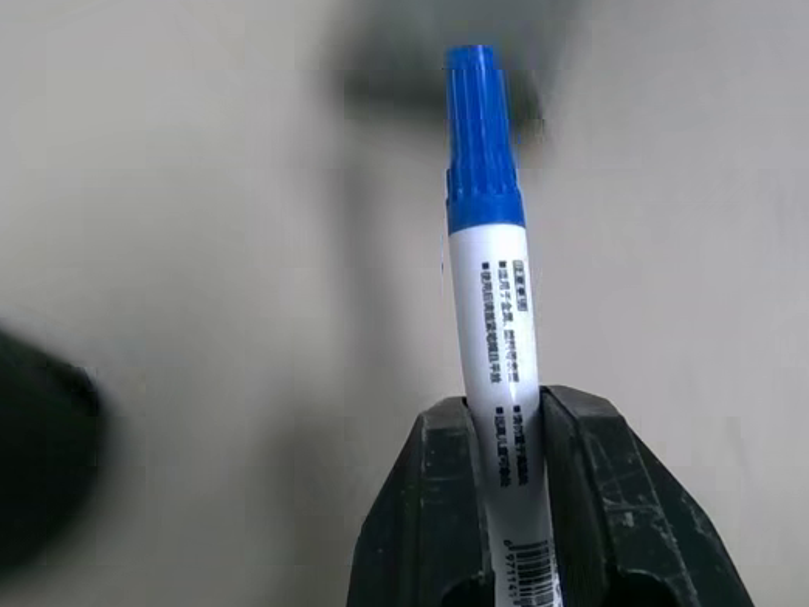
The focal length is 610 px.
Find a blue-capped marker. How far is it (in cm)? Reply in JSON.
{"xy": [485, 219], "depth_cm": 9.6}
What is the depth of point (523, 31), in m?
0.17
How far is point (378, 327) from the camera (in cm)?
15.5
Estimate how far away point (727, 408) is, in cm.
15.1
